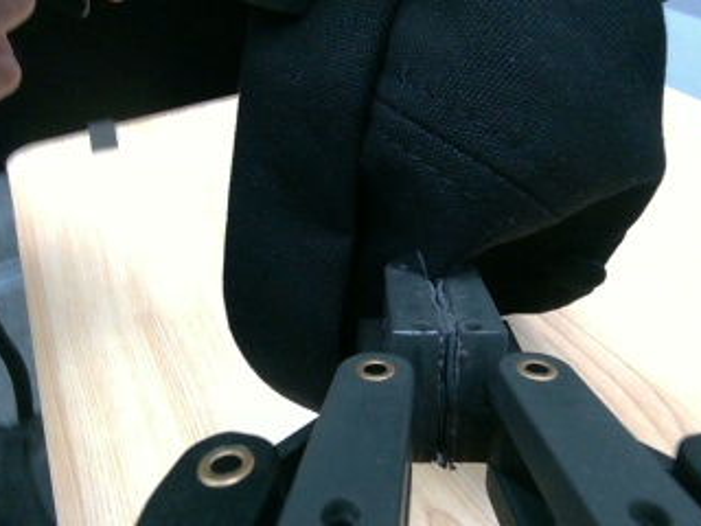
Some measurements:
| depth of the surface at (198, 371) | 25 centimetres |
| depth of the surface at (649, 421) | 22 centimetres |
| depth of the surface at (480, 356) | 8 centimetres |
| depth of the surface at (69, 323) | 28 centimetres |
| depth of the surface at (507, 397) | 7 centimetres |
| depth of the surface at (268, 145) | 11 centimetres |
